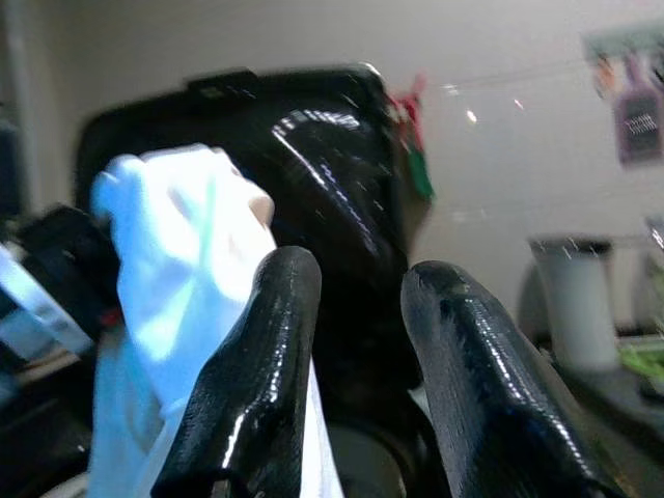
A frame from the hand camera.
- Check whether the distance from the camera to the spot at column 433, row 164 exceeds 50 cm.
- Yep.
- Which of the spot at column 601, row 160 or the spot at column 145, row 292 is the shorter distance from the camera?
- The spot at column 145, row 292.
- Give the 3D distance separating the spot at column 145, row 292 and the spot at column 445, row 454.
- 18.4 cm.
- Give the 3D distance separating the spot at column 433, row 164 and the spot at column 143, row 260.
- 79.1 cm.
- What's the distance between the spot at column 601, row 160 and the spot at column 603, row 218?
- 11.9 cm.
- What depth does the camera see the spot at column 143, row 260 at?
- 21.3 cm.
